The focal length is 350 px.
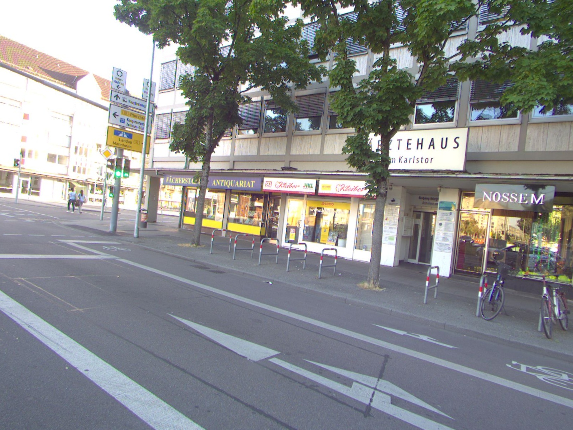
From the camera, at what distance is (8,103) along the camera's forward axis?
47882 mm

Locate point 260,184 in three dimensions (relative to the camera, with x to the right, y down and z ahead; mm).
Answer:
(-1109, -1271, 15068)

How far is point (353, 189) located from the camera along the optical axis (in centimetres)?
1251

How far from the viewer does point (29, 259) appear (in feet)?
24.9

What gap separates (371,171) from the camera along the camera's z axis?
28.6ft

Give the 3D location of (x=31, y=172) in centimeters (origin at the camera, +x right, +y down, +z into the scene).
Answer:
(-3584, -572, 4986)

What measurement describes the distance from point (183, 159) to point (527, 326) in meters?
18.2

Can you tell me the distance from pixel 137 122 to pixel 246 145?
5.10 meters

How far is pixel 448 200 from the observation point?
12.1 m

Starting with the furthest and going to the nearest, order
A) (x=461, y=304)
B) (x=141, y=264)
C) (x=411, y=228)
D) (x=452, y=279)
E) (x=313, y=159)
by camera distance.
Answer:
(x=313, y=159) → (x=411, y=228) → (x=452, y=279) → (x=141, y=264) → (x=461, y=304)

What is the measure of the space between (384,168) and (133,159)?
64.8m

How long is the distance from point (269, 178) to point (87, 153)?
52.7 metres

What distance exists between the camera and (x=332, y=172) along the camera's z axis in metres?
12.8

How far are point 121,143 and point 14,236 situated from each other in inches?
240

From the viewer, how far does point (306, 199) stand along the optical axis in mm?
15604

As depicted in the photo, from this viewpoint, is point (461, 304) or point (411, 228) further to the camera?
point (411, 228)

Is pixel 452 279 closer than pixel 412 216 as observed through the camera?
Yes

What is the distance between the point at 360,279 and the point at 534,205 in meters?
4.99

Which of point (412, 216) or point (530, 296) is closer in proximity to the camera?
point (530, 296)

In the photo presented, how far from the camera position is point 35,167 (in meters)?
50.7

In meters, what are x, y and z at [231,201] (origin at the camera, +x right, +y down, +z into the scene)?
(-2.86, -0.68, 18.31)

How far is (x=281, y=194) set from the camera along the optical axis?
16315 millimetres

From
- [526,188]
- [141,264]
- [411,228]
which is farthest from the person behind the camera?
[411,228]
